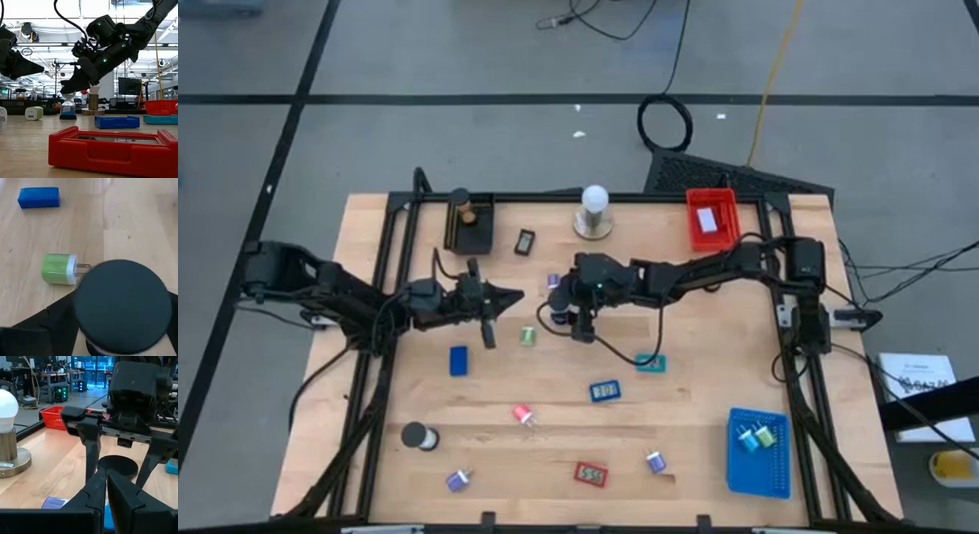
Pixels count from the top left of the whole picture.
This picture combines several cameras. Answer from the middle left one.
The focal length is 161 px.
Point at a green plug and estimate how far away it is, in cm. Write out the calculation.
Pixel: (59, 269)
Opposite edges: (65, 284), (66, 253)
Apparent span = sqrt((66 - 65)**2 + (284 - 253)**2) = 31 px
Actual span ~ 3.4 cm
Depth = focal length * actual span / apparent span = 161 * 3.4 / 31 = 17.7 cm
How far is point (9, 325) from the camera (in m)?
0.160
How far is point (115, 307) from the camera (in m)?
0.071
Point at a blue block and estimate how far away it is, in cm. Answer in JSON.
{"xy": [39, 197], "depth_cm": 25.2}
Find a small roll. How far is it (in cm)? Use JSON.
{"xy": [122, 302], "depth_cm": 7.2}
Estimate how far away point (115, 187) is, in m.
0.305
